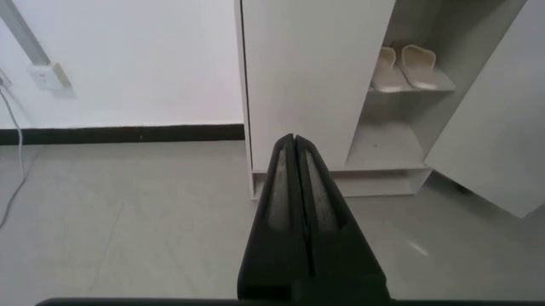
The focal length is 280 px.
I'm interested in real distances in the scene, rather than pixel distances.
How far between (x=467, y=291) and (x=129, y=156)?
122.2 centimetres

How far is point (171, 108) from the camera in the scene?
1036 mm

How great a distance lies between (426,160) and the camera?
34.25 inches

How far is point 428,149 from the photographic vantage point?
86.4 cm

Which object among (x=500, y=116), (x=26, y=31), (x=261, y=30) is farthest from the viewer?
(x=26, y=31)

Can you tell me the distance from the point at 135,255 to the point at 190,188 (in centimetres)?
27.4

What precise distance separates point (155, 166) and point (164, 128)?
151 millimetres

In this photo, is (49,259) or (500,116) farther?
(49,259)

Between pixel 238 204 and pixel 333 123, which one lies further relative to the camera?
pixel 238 204

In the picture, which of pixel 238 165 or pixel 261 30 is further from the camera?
pixel 238 165

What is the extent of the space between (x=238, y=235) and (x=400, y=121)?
2.311ft

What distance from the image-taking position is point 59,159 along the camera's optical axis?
3.554 ft

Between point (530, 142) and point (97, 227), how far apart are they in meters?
1.23

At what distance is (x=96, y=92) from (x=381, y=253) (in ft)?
3.60

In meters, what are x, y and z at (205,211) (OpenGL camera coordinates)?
(-0.221, -0.187, -0.948)

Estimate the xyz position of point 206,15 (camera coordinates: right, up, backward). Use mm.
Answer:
(-185, 406, -804)

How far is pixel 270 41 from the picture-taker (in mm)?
543

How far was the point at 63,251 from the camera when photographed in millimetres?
854

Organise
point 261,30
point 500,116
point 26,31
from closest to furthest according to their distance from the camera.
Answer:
point 261,30 < point 500,116 < point 26,31

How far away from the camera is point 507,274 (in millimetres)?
825

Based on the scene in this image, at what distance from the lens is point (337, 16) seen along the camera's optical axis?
1.701ft

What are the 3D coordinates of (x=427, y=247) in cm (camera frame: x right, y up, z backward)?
(50.0, -29.2, -88.1)

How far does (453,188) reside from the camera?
102.6 cm
